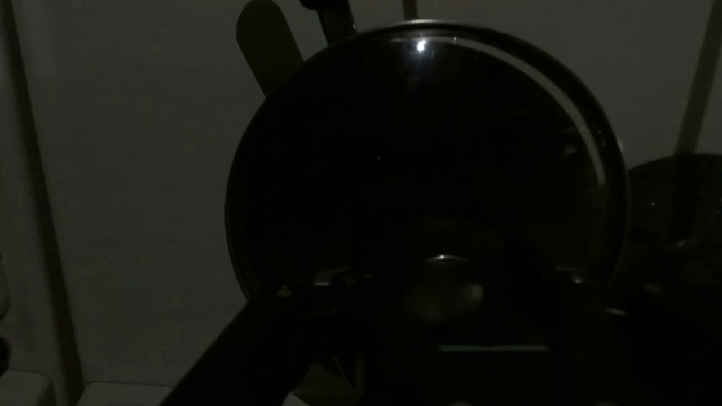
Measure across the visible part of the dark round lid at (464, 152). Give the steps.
Actual size ≈ 17.7 cm
Opposite edges: (233, 162), (618, 146)
Size in pixels = √((618 − 233)² + (162 − 146)²) = 385 px
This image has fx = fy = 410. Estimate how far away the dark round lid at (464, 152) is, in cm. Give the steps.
Distance = focal length × actual size / size in pixels = 410 × 17.7 / 385 = 18.8 cm
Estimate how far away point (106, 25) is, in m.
0.286
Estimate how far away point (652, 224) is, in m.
0.317
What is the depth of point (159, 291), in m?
0.357
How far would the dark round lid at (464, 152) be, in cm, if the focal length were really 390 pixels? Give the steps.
Distance = focal length × actual size / size in pixels = 390 × 17.7 / 385 = 17.9 cm
